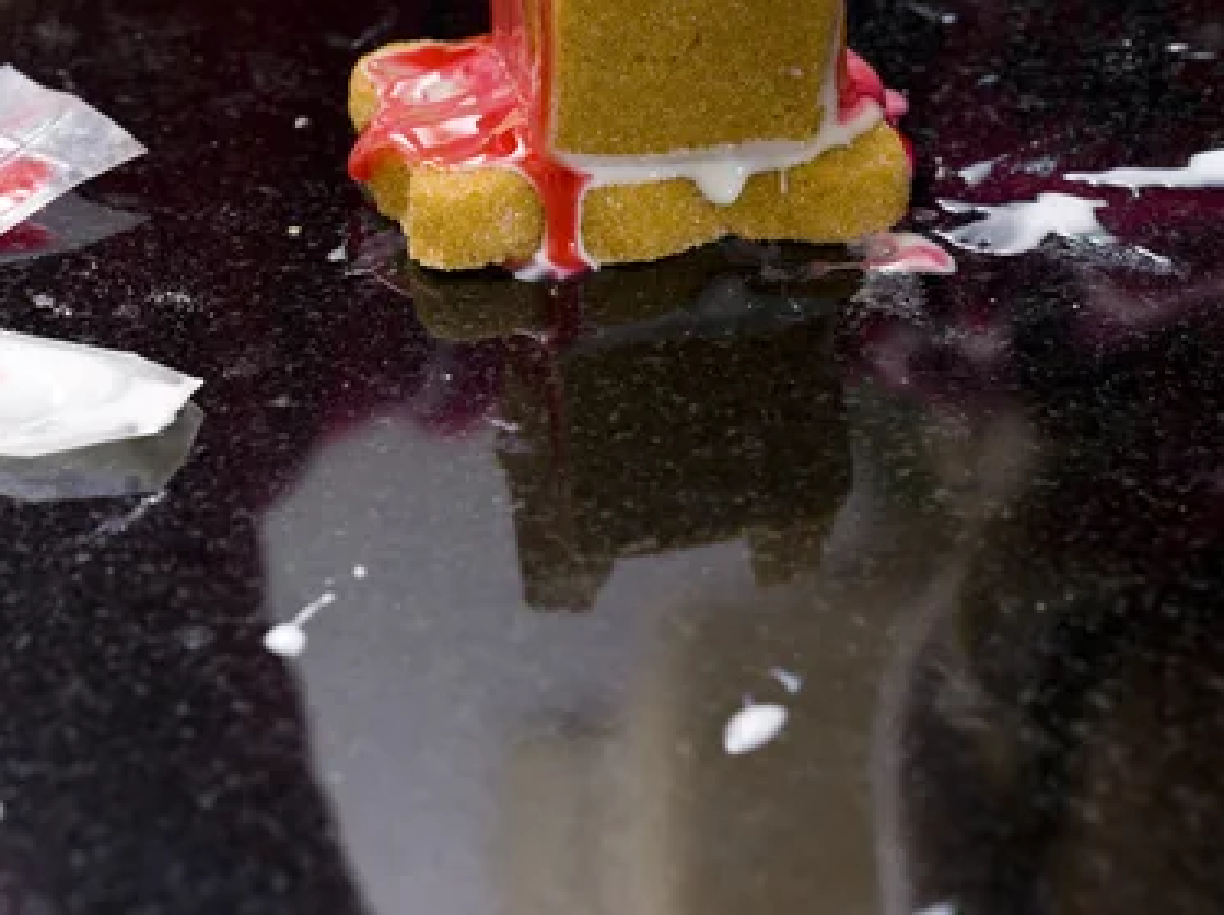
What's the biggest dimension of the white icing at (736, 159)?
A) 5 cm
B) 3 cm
A

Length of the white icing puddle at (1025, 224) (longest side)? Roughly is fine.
3 cm.

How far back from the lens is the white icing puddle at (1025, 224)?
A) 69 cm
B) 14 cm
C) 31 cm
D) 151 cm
A

